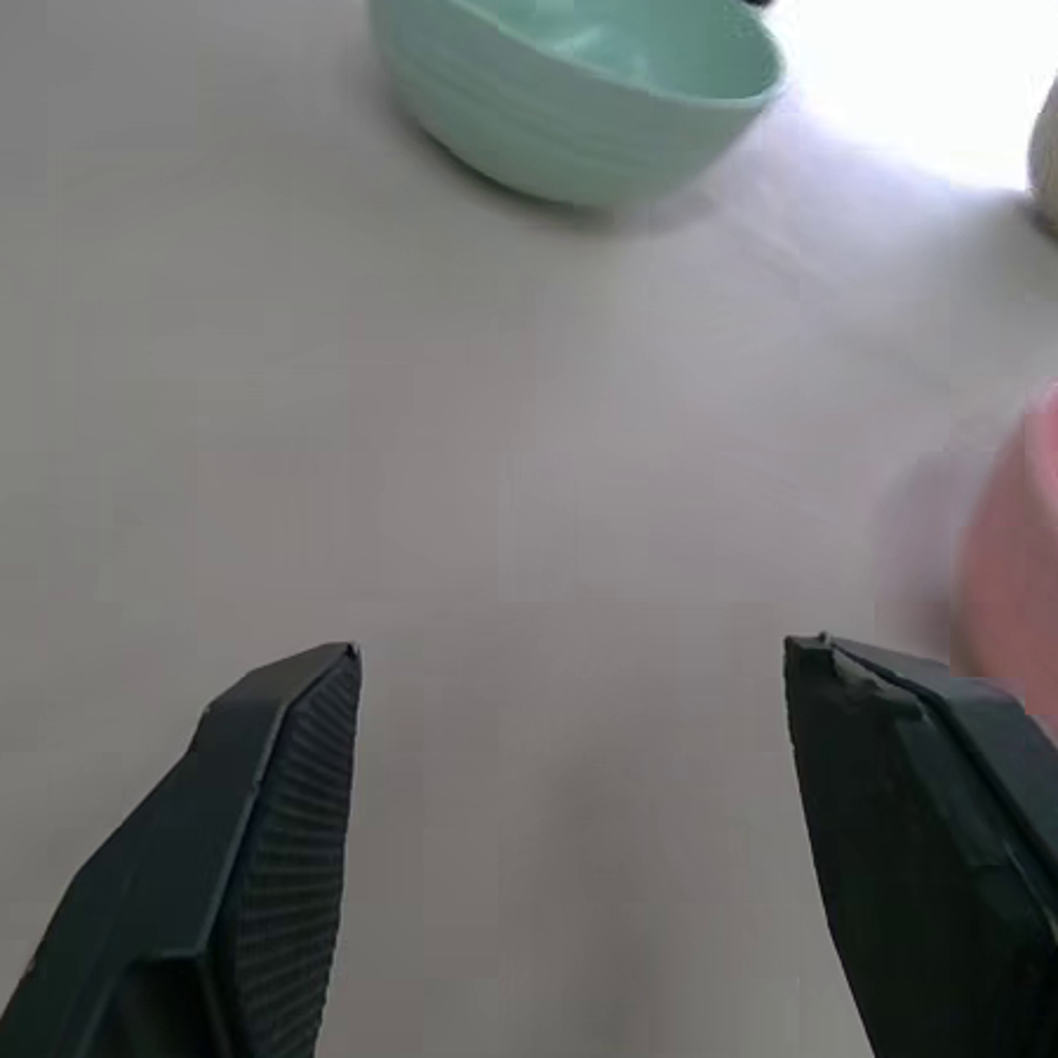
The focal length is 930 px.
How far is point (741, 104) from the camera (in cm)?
25.1
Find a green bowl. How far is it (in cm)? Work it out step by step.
Pixel: (563, 118)
Edges: (403, 103), (767, 103)
Span in pixels = 767 − 403 = 364 px
Physical span ≈ 10.3 cm
Depth = focal length × physical span ÷ span in pixels = 930 × 10.3 ÷ 364 = 26.3 cm
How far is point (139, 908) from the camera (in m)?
0.061
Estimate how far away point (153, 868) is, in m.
0.063
